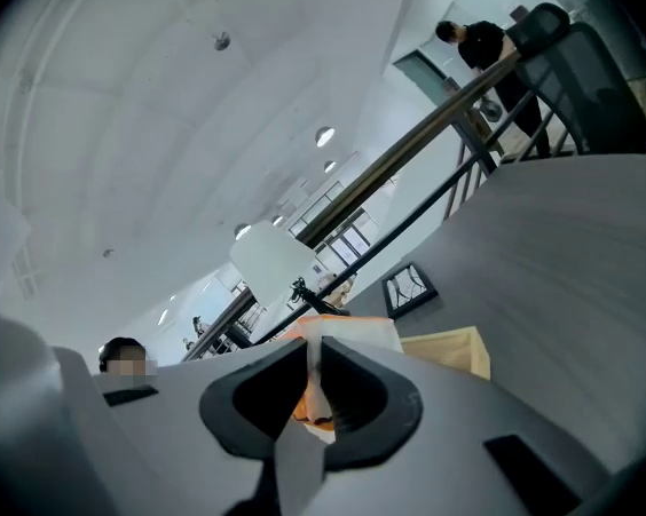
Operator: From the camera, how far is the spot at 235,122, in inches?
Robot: 100.7 in
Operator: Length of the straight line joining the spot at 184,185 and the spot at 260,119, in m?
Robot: 2.073 m
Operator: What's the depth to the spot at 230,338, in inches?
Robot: 30.9 in
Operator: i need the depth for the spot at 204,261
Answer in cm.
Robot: 486.4 cm
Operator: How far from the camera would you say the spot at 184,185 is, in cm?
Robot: 276.4 cm
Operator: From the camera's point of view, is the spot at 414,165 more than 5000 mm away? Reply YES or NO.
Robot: NO
